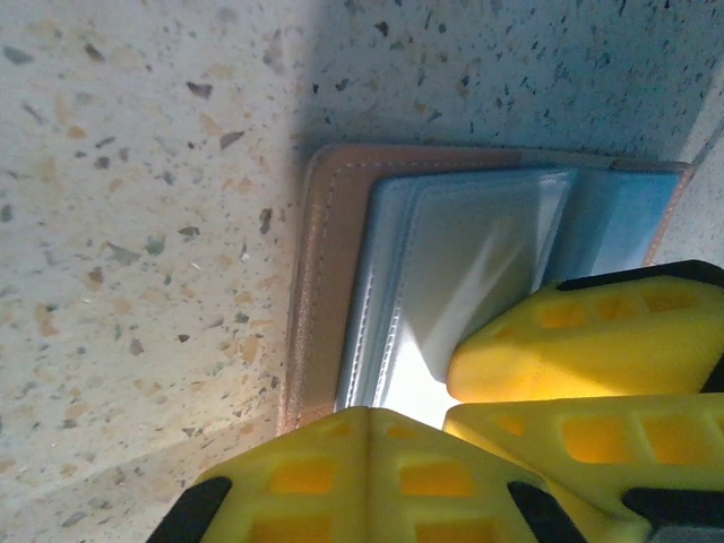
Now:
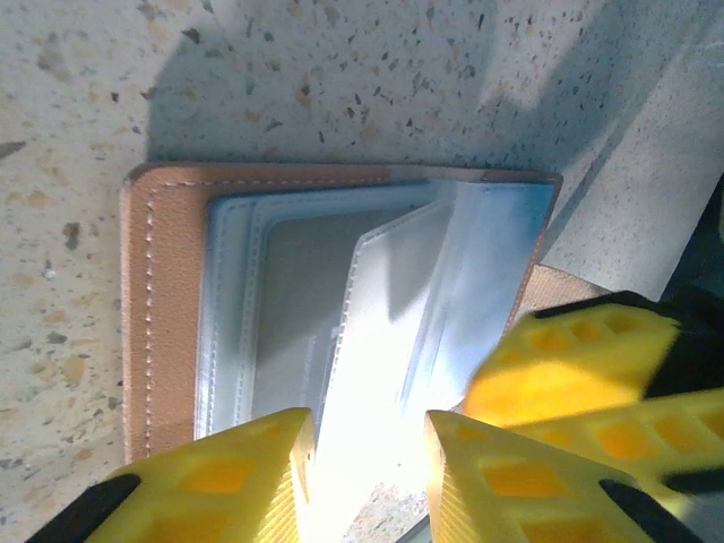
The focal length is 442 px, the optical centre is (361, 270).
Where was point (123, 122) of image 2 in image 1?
[318, 113]
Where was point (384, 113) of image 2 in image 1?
[526, 104]
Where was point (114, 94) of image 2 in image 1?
[315, 86]
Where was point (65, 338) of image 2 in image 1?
[247, 318]
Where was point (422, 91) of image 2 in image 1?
[562, 80]
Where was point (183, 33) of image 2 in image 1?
[376, 26]
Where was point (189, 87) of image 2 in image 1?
[373, 79]
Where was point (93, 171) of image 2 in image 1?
[289, 159]
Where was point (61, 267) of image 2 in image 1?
[254, 250]
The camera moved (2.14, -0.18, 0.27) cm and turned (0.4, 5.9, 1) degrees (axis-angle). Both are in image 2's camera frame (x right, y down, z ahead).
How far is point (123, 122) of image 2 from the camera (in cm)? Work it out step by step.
Same point in image 1: (318, 113)
Lens distortion: small
With the camera's turn undone = (318, 113) rotated by (-0.4, -5.9, -1) degrees = (269, 115)
Parallax in x = 269 − 123 = 146 px
Pixels from centre = 269 − 361 = -92 px
Depth = (focal length × move right − pixels from centre × move ahead) ÷ parallax = (442 × 2.14 − (-92) × 0.27) ÷ 146 = (945.88 − (-24.84)) ÷ 146 = 970.72 ÷ 146 = 6.6 cm
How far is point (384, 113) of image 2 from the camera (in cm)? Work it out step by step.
Same point in image 1: (526, 104)
Lens distortion: small
With the camera's turn undone = (526, 104) rotated by (-0.4, -5.9, -1) degrees = (473, 110)
Parallax in x = 473 − 384 = 89 px
Pixels from centre = 473 − 361 = 112 px
Depth = (focal length × move right − pixels from centre × move ahead) ÷ parallax = (442 × 2.14 − 112 × 0.27) ÷ 89 = (945.88 − 30.24) ÷ 89 = 915.64 ÷ 89 = 10.3 cm
